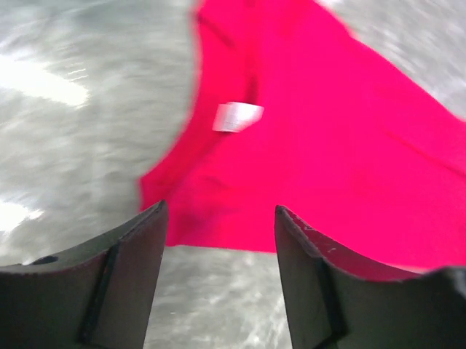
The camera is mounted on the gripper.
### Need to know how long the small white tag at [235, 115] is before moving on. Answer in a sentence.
The true length of the small white tag at [235, 115], not its pixel size, is 4.3 centimeters.

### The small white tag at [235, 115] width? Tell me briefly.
The small white tag at [235, 115] measures 2.5 centimeters across.

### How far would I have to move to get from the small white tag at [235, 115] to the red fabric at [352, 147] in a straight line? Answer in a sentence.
The direct distance between the small white tag at [235, 115] and the red fabric at [352, 147] works out to 16.9 centimeters.

